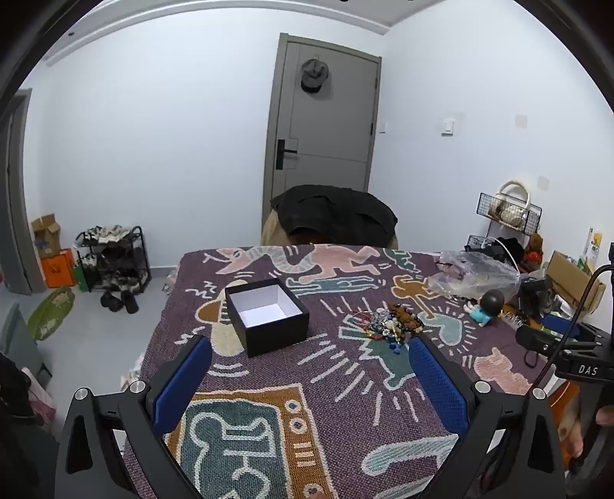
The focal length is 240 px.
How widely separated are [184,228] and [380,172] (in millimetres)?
1625

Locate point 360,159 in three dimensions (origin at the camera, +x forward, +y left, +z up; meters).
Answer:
(1.807, -0.427, 0.906)

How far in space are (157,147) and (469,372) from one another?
203.0 centimetres

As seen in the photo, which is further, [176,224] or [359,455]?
[176,224]

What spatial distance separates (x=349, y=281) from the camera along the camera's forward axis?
569mm

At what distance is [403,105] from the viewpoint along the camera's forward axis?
1.30 meters

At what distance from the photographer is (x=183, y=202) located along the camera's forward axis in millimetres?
1578

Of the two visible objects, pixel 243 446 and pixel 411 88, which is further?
pixel 411 88

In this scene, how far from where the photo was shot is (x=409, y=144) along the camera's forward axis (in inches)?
52.67

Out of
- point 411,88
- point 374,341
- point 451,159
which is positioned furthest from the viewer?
point 411,88

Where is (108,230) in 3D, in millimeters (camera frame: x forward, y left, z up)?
(1305, 1538, 278)

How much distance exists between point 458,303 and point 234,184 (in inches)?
64.31

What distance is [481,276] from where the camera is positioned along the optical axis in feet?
1.68

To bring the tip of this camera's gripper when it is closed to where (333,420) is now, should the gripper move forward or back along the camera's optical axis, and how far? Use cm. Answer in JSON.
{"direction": "forward", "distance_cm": 11.6}

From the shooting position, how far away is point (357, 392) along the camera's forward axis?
289mm

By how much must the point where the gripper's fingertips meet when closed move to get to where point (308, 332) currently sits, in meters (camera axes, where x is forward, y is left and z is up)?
(0.267, 0.001, -0.077)

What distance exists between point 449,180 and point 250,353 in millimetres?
1286

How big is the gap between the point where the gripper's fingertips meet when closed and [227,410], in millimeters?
205

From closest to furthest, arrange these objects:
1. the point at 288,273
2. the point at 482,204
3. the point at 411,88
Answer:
the point at 288,273, the point at 482,204, the point at 411,88

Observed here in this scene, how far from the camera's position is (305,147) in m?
1.65

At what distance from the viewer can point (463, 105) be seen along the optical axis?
2.736 feet

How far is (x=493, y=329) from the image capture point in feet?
1.37

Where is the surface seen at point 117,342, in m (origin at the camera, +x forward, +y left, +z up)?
(1.069, 1.207, -0.475)

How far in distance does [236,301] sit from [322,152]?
1631 millimetres

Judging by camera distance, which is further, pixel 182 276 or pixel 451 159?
pixel 451 159

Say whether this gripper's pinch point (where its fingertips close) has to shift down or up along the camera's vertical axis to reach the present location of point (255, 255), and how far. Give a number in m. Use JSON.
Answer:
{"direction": "up", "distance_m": 0.067}

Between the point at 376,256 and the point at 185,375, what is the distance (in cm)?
66.4
